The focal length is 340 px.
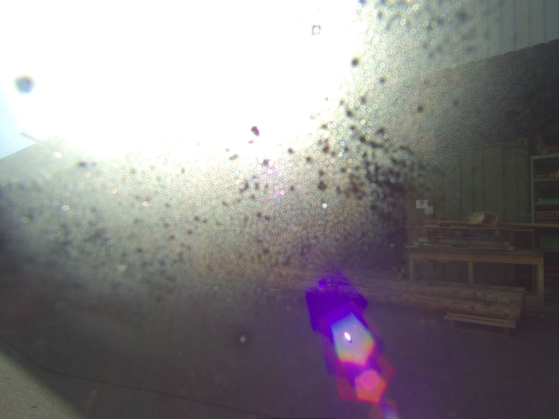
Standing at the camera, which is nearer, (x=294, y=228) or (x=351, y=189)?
(x=294, y=228)

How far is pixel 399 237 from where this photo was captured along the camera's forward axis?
937 cm

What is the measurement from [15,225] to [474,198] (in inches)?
991

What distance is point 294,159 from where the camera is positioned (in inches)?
740

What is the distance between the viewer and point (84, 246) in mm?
16931

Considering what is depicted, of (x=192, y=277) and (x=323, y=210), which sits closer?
(x=192, y=277)

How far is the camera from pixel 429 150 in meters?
8.10

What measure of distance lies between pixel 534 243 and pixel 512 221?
0.90 metres

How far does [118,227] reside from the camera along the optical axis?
1550 cm

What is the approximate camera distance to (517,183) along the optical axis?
661 cm

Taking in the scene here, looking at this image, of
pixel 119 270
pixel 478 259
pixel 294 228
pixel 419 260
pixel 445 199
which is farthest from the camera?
pixel 119 270

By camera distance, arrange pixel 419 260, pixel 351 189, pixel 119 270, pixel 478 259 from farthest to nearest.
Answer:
pixel 351 189 > pixel 119 270 > pixel 419 260 > pixel 478 259

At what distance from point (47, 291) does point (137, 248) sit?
27.9 feet

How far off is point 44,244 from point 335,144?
13.6m

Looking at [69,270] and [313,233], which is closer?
[313,233]

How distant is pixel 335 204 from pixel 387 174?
11.5 metres

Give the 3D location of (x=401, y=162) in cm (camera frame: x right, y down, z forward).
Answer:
(638, -237, 1769)

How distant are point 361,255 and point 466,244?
5.51m

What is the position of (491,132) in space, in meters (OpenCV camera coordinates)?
(8.05, -2.81, 12.74)

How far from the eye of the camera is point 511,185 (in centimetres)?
671

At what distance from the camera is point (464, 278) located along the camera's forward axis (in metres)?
7.18

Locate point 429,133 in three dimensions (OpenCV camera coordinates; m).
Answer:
(3.62, -1.78, 8.17)

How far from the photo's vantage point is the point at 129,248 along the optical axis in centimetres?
1579
